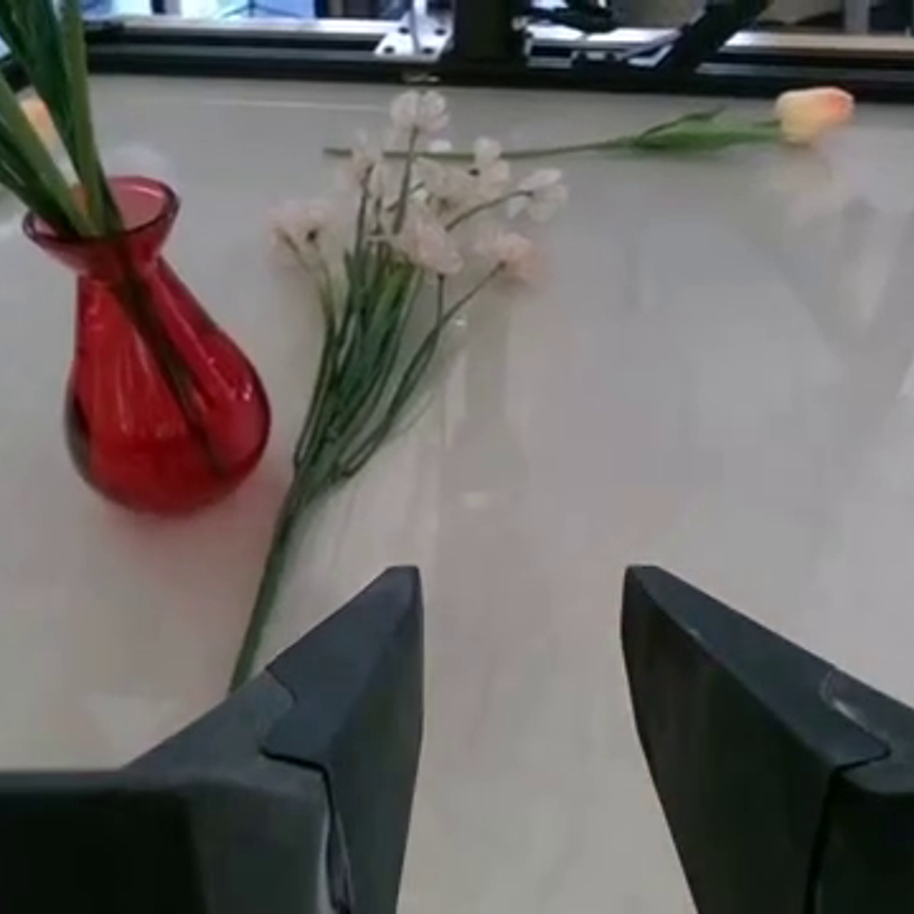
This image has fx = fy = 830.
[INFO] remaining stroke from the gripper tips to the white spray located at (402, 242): 28.7 centimeters.
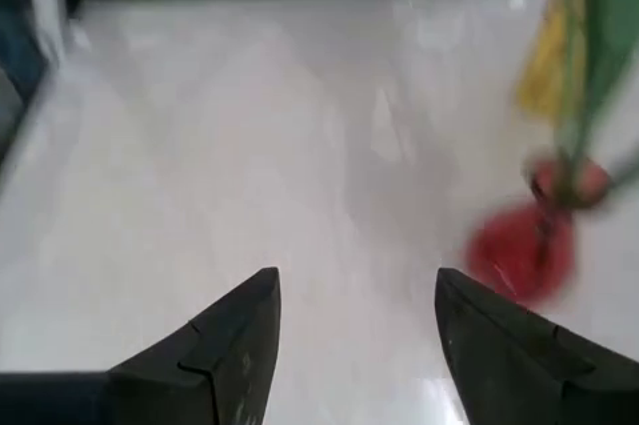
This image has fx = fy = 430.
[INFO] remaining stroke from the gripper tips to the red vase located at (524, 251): 14.1 centimeters.
